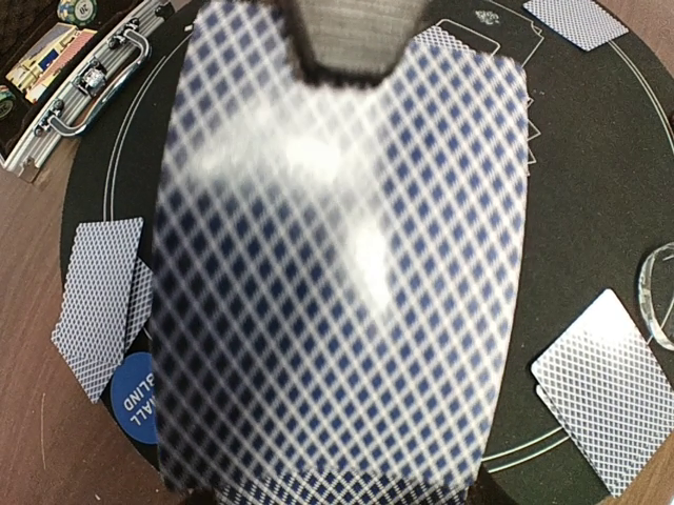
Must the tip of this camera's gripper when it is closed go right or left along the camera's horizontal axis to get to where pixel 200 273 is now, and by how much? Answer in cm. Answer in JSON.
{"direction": "left", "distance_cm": 2.4}

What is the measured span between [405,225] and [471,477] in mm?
51

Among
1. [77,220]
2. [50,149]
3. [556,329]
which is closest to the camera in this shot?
[556,329]

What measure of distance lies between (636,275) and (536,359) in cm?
7.7

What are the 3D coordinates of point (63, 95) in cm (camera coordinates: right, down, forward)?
(-23.0, -13.6, 20.2)

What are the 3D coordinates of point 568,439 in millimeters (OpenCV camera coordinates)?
(104, 83, 131)

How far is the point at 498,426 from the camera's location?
0.450 feet

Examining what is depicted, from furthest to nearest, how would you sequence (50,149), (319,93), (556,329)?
1. (50,149)
2. (556,329)
3. (319,93)

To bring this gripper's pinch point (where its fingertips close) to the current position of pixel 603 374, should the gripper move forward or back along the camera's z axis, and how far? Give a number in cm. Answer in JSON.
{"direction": "forward", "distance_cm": 4.3}

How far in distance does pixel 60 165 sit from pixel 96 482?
0.769 feet

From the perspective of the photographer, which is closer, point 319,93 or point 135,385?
point 319,93

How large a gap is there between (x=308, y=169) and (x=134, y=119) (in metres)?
0.232

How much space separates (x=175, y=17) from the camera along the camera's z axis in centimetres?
24.4

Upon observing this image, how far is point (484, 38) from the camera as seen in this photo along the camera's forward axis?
7.76 inches

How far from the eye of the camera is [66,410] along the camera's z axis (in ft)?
0.529

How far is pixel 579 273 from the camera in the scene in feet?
0.495

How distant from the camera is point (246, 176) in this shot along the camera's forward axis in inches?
2.06

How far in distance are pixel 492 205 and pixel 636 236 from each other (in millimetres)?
165

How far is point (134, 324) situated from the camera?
0.166 m

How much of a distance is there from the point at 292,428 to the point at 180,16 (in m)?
0.343

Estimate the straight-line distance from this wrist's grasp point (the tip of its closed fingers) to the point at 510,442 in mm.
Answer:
88

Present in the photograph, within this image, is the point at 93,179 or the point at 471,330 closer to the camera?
the point at 471,330

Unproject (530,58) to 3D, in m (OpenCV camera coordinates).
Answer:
(0.124, -0.138, 0.190)

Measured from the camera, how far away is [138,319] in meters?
0.166

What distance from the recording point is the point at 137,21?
0.219 m

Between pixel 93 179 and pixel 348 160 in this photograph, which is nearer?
pixel 348 160

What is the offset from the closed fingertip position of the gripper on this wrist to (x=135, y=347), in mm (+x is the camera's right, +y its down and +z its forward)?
(-114, -8, 71)
